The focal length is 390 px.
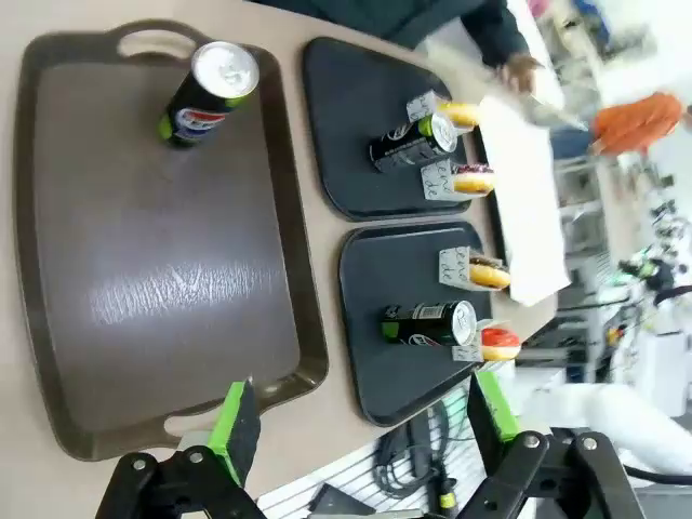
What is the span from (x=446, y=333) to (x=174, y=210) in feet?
1.042

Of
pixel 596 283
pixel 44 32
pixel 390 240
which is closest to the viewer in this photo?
pixel 44 32

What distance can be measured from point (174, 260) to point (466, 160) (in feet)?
1.816

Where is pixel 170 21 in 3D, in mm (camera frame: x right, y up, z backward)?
(-179, 248, -317)

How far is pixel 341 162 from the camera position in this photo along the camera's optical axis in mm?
489

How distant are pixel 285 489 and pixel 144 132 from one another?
0.552m

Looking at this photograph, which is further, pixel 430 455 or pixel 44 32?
pixel 430 455

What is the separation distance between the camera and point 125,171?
314 millimetres

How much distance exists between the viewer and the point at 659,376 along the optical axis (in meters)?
2.206

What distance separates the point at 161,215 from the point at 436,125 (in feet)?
1.049

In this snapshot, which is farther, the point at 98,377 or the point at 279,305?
the point at 279,305

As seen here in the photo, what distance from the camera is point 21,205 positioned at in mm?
244

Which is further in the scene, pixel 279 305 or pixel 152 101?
pixel 279 305

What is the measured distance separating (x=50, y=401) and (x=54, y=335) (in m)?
0.056

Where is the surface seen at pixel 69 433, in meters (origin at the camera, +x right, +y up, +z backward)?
(-0.234, -0.143, -0.251)

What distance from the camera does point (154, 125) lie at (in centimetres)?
33.3

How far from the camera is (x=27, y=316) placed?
0.797 feet

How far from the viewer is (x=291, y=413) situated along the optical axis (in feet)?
1.345

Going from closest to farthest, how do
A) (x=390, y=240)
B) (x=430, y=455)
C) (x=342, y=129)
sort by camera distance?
(x=342, y=129), (x=390, y=240), (x=430, y=455)

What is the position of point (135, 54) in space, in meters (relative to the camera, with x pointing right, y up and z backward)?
(-0.216, 0.215, -0.321)

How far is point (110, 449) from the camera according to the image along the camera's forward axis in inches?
10.63

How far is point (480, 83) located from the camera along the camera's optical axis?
2.598 ft

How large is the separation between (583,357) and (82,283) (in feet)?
9.683
